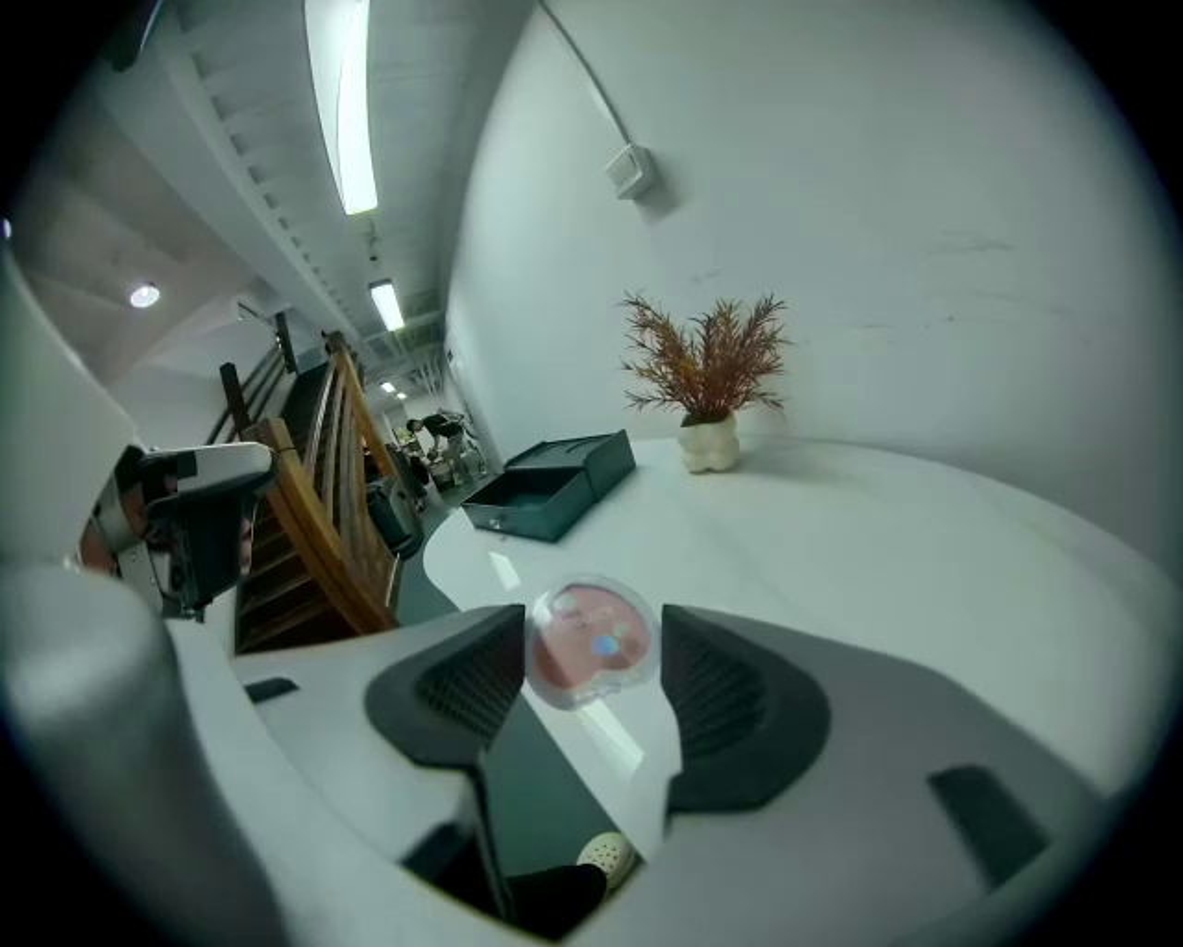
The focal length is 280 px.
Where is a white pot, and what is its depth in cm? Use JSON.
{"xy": [708, 444], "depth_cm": 40.6}
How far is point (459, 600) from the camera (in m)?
0.32
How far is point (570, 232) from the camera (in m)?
0.65
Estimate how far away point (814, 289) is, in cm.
29.8
